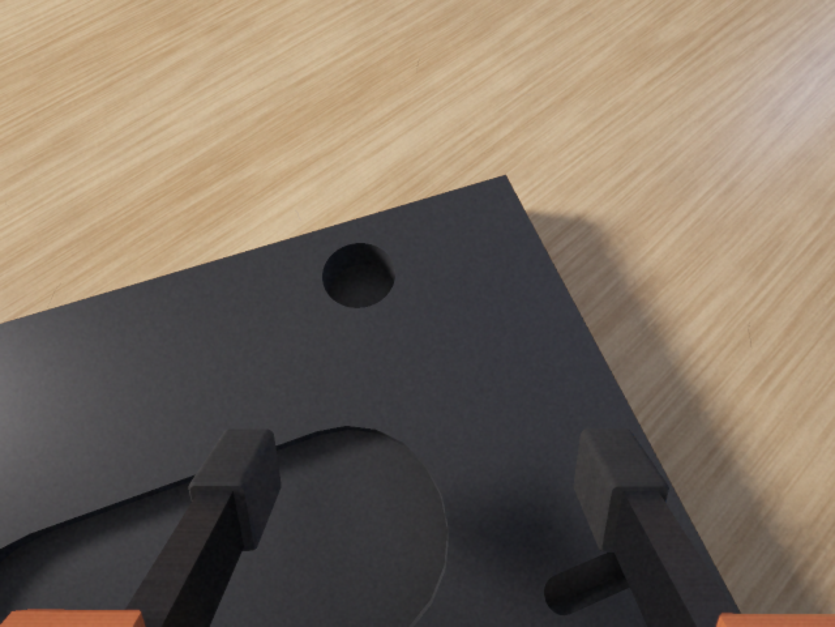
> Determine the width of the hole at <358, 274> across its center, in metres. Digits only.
0.02
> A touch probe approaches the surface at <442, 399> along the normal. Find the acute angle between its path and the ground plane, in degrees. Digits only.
90
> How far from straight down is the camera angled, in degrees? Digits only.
23
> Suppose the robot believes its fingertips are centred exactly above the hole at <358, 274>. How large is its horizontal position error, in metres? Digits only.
0.06
